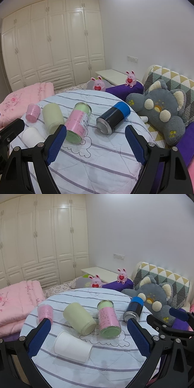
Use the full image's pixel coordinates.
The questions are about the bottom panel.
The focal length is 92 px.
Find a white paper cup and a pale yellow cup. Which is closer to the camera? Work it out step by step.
White paper cup: at (72, 347), depth ≈ 19.1 cm
Pale yellow cup: at (79, 318), depth ≈ 27.4 cm
Comparison: 19.1 < 27.4
Closer to the camera: white paper cup
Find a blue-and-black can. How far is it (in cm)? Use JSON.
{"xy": [134, 311], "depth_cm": 28.2}
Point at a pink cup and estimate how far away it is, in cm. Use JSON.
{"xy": [45, 312], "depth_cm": 30.8}
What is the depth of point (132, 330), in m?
0.090
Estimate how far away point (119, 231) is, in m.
1.159
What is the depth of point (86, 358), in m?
0.179
